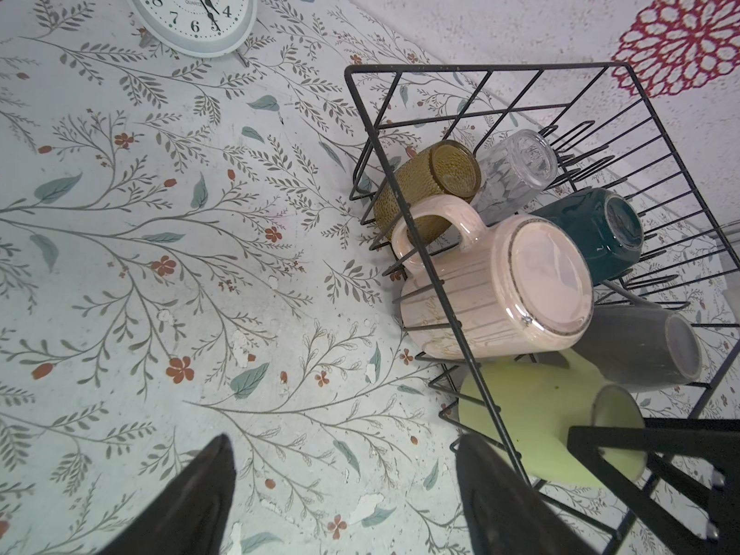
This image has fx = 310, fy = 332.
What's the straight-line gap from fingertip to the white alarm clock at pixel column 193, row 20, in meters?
0.324 m
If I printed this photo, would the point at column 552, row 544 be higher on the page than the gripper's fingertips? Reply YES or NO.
NO
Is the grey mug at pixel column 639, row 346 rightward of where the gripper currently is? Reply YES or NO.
YES
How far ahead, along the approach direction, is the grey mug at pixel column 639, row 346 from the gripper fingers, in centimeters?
14.2 cm
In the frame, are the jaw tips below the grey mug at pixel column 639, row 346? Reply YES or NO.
YES
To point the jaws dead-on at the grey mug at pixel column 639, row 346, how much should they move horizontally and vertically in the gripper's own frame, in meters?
right: 0.236 m; down: 0.077 m
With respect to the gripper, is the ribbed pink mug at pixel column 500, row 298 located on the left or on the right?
right
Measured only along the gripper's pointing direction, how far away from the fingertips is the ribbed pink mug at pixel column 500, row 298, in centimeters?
10.3 cm
